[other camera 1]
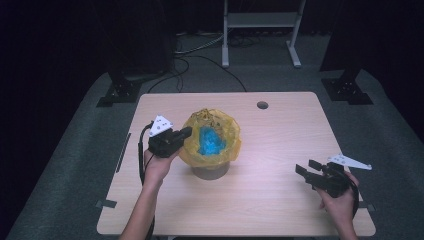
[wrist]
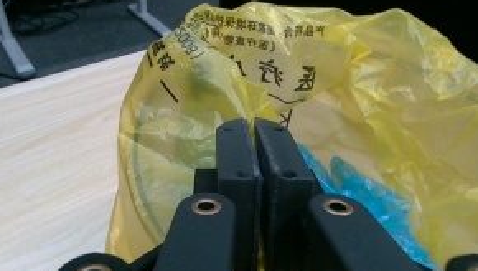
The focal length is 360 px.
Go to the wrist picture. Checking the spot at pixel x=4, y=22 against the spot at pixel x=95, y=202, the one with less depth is the spot at pixel x=95, y=202.
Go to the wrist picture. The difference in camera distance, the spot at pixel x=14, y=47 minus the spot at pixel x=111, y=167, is 1277mm.
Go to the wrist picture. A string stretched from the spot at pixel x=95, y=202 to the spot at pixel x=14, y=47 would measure 1678mm.
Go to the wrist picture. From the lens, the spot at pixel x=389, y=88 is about 192mm away.
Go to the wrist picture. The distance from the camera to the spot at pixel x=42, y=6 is 1999mm.
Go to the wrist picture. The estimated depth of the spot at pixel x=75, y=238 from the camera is 267mm.
